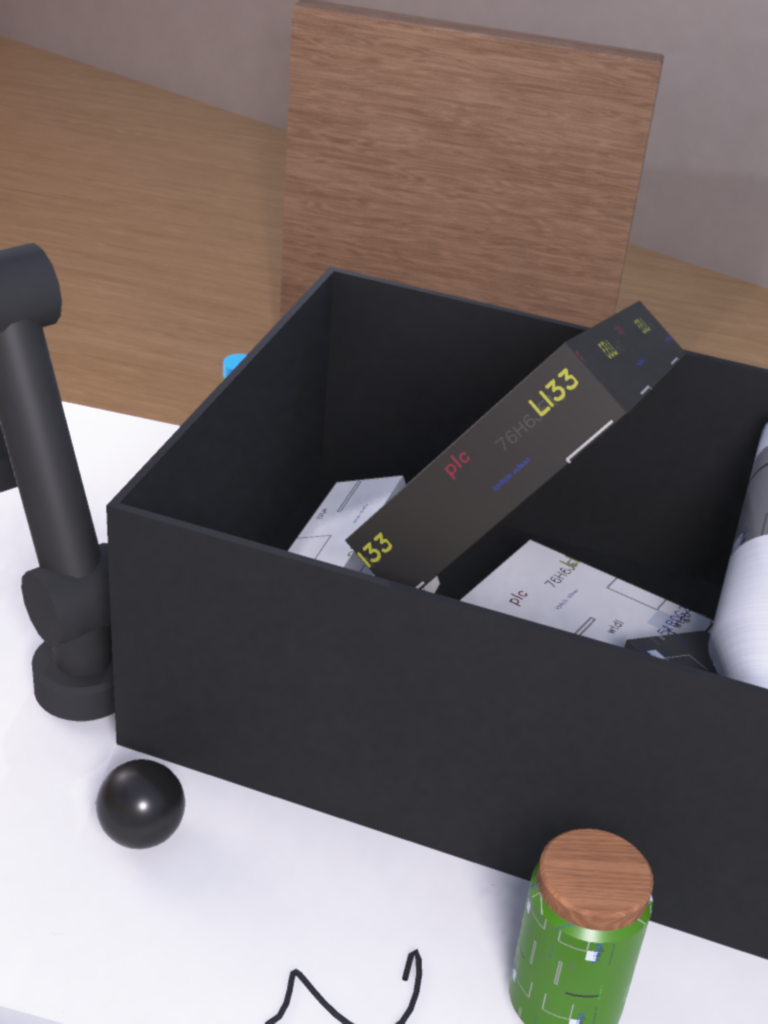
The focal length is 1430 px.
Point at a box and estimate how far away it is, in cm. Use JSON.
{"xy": [516, 447], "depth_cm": 90.1}
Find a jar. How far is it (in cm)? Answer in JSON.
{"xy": [581, 930], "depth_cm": 82.8}
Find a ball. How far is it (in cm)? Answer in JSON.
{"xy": [140, 804], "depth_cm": 95.5}
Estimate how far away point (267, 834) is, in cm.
101.1
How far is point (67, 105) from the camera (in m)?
4.528
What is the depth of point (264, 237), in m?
3.858
